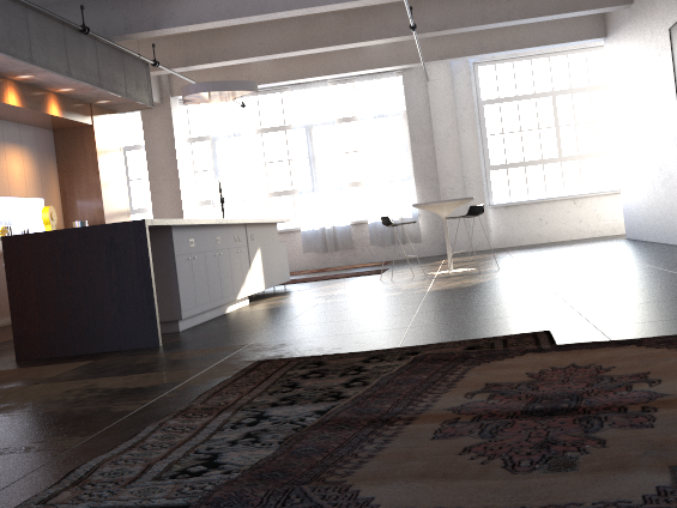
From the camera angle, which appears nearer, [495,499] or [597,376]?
[495,499]

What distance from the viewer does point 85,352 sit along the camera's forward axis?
8.01 meters

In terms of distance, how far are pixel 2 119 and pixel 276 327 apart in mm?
5458

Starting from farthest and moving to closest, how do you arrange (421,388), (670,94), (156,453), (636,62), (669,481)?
(636,62) > (670,94) > (421,388) > (156,453) > (669,481)

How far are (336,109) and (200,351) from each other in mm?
14917

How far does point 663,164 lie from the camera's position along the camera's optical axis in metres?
14.4

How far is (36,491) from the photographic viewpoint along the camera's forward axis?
3296 millimetres

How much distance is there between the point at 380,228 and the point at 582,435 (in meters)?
18.2

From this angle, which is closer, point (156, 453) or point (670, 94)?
point (156, 453)

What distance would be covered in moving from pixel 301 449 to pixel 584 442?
86 centimetres

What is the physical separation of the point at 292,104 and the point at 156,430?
1796 cm

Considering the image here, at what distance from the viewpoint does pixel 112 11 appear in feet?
43.5

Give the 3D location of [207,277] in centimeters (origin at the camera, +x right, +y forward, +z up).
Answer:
(-124, 1009, -22)

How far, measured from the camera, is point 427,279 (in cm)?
1280

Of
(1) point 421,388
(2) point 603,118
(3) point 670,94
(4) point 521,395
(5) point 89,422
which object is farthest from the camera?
(2) point 603,118

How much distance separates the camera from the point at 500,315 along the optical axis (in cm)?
724

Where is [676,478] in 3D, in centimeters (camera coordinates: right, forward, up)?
(78, 246, -52)

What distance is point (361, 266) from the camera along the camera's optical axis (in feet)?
65.0

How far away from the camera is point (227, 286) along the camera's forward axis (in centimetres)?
1083

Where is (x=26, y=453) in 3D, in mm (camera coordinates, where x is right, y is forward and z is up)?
(-1175, 3997, -753)

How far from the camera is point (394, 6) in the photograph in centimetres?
1571

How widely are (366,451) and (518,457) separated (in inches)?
21.1

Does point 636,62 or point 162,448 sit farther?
point 636,62
